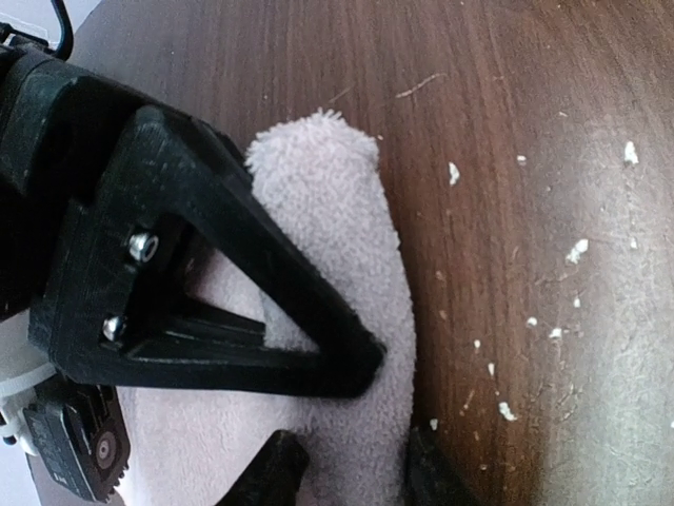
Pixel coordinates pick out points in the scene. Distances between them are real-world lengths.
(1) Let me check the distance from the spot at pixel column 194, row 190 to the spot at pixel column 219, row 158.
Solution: 9mm
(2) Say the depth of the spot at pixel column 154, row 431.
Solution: 125mm
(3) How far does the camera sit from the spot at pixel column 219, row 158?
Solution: 65mm
